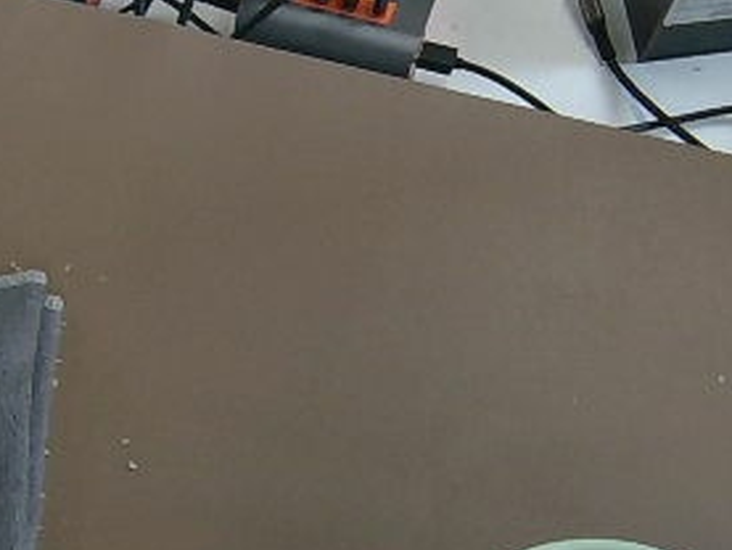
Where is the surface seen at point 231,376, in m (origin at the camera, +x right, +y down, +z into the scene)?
(-0.053, 0.040, 0.478)

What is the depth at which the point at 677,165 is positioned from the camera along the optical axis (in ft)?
1.687

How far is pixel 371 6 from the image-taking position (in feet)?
2.043

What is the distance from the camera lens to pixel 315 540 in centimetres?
45.7

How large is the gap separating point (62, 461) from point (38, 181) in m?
0.121

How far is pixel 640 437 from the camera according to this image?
475 mm

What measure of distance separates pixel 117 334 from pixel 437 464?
13.6cm

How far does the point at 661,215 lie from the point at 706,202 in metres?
0.019

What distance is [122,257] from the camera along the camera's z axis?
494 millimetres

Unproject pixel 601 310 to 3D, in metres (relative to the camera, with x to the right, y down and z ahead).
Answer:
(0.091, 0.014, 0.492)

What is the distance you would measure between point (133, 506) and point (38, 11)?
0.225 metres

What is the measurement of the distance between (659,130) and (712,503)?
0.227 m

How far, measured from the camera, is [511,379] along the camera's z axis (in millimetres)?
481

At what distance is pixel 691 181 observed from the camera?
1.679 ft

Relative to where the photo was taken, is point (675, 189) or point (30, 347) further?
point (675, 189)

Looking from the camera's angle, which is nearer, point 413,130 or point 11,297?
point 11,297

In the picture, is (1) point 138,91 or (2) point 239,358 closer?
(2) point 239,358

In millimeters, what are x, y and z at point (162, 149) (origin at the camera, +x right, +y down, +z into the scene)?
(-86, -53, 511)

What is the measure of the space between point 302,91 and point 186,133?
0.053 metres

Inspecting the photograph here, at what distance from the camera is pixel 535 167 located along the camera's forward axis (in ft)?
1.681

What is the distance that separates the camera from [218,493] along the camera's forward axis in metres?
0.462
